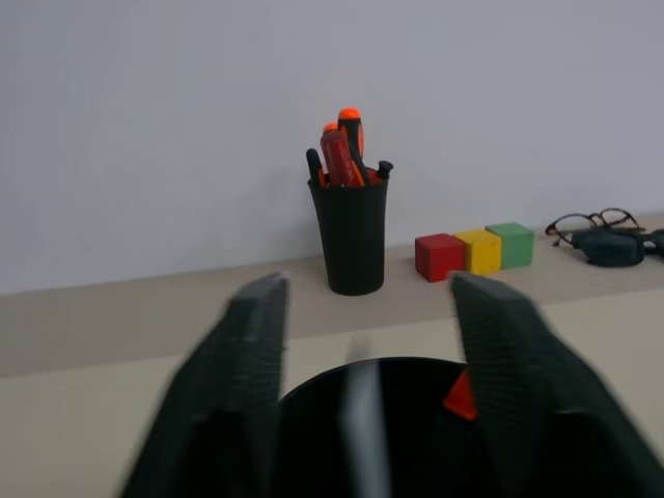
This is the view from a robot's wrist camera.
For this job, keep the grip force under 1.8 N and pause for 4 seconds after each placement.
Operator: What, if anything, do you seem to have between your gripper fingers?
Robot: A pale, blurry, upright object
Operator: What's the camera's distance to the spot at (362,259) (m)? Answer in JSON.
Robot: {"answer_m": 0.436}
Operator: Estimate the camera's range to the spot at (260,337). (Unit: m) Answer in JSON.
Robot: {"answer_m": 0.074}
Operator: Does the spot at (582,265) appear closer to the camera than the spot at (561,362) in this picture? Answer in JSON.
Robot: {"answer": false}
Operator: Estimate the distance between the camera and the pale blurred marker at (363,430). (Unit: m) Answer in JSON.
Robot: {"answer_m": 0.144}
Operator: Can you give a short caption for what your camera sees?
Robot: Tool cup, colored blocks and eyewear by a wall
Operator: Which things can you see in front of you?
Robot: Black cup of tools, red, yellow and green blocks, glasses, sunglasses, dark round container
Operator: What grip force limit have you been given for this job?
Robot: My grip force must stay under 1.8 N.
